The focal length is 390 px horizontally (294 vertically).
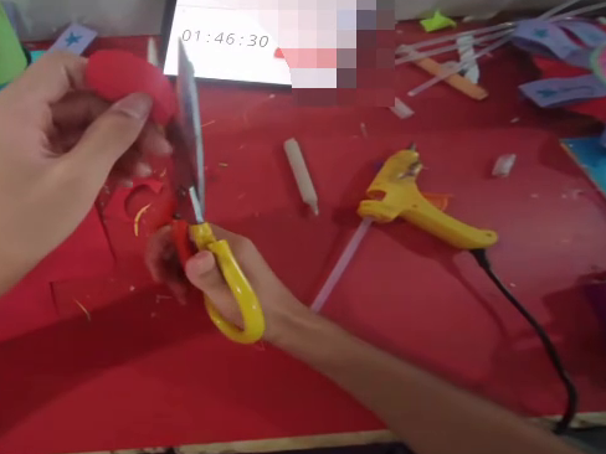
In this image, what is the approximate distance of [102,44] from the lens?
1.347 ft

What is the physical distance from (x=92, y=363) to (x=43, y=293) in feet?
0.28

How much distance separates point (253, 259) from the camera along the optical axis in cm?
27.6

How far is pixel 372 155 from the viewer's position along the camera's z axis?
0.48 meters

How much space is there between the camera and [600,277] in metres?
0.51

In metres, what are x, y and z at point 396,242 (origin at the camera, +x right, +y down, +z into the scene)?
(0.076, 0.019, 0.440)

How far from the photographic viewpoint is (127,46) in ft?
1.38

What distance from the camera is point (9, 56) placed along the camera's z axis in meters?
0.28

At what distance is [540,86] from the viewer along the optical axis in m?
0.56

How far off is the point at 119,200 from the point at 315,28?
1.495 feet

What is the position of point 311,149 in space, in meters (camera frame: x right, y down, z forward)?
(0.007, -0.105, 0.455)

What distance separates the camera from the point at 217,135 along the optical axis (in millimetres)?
421

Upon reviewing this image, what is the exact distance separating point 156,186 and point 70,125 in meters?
0.20

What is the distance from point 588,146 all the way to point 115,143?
1.816 ft

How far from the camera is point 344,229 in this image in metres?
0.43

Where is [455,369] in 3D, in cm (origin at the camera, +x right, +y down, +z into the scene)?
(10.8, 15.0, 40.4)
